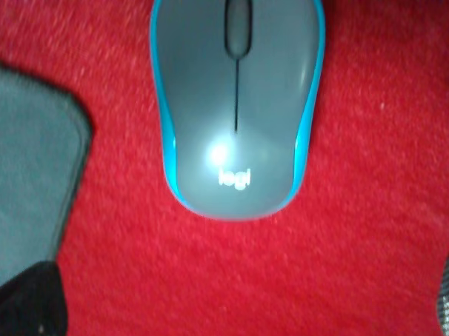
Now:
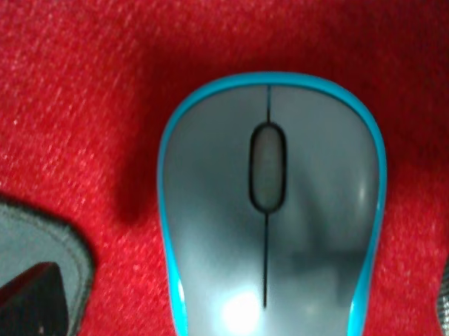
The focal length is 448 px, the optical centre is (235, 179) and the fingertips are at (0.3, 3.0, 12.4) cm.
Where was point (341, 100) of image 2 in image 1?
out of view
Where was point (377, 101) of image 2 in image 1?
out of view
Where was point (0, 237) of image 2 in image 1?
[10, 106]
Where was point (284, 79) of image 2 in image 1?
out of view
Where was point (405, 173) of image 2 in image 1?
[339, 45]
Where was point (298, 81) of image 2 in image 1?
out of view
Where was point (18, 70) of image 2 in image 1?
out of view
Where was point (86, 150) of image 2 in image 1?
[86, 24]
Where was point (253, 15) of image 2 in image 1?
out of view
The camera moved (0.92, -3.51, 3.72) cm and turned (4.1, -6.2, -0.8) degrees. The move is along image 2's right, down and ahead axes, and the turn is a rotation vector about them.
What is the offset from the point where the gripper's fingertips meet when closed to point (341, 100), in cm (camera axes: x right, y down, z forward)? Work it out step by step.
Match in image 1: out of view, so can't triangulate
Estimated depth ≈ 10.8 cm
Right of the camera = (x - centre x) × depth / focal length = (341 - 235) × 10.8 / 448 = 2.6 cm
Down from the camera = (y - centre y) × depth / focal length = (100 - 179) × 10.8 / 448 = -1.9 cm
From the fingertips = (right, down, depth) - fingertips = (2.6, -1.9, 10.8) - (0.3, 3.0, 12.4) = (2.3, -4.9, -1.6) cm
Would the fingertips close on that exact spot? no
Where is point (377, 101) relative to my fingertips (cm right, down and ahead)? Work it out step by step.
Match in image 1: out of view, so can't triangulate
Estimated depth ≈ 11.8 cm
Right of the camera = (x - centre x) × depth / focal length = (377 - 235) × 11.8 / 448 = 3.7 cm
Down from the camera = (y - centre y) × depth / focal length = (101 - 179) × 11.8 / 448 = -2.1 cm
From the fingertips = (right, down, depth) - fingertips = (3.7, -2.1, 11.8) - (0.3, 3.0, 12.4) = (3.4, -5.1, -0.6) cm
Would the fingertips close on that exact spot? no
